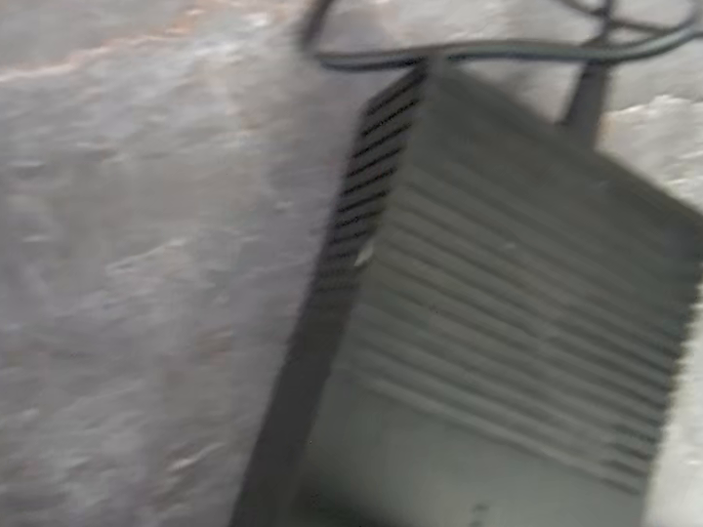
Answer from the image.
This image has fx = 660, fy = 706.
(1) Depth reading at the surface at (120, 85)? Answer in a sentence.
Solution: Measured from the camera, the surface at (120, 85) is 11.5 cm away.
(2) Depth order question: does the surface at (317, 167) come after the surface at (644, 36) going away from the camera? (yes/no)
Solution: No
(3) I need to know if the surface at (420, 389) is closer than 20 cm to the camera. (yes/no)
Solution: Yes
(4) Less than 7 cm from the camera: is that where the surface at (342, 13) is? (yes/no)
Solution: No
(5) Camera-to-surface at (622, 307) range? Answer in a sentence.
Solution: The camera is separated from the surface at (622, 307) by 11.2 cm.
